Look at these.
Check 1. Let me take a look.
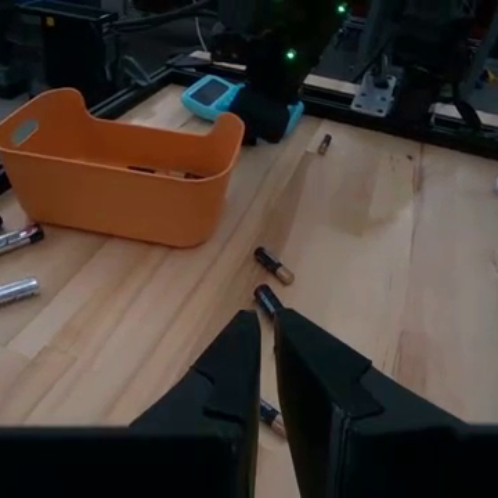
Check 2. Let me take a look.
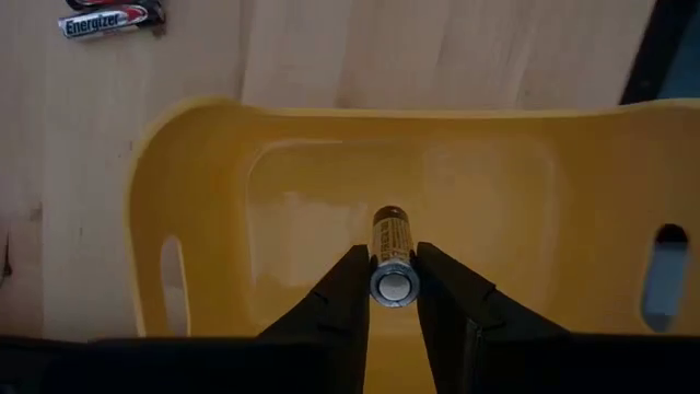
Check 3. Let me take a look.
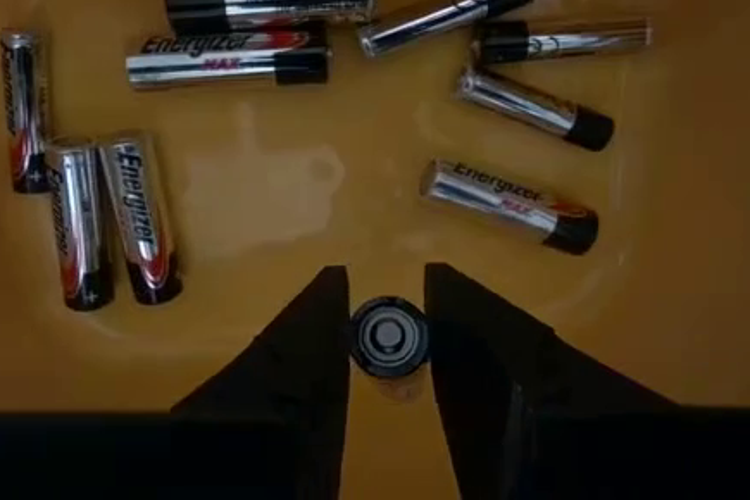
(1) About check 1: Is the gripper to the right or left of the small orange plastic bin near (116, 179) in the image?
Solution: Right.
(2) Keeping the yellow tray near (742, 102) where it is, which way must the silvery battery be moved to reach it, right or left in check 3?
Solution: Right.
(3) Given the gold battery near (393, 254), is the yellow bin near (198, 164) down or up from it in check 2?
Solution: Up.
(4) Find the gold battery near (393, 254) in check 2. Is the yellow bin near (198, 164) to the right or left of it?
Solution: Left.
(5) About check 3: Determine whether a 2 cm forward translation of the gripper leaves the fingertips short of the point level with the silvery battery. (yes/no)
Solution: Yes.
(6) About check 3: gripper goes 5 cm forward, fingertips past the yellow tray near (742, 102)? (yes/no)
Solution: Yes.
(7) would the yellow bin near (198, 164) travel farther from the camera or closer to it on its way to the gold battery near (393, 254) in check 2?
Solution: Closer.
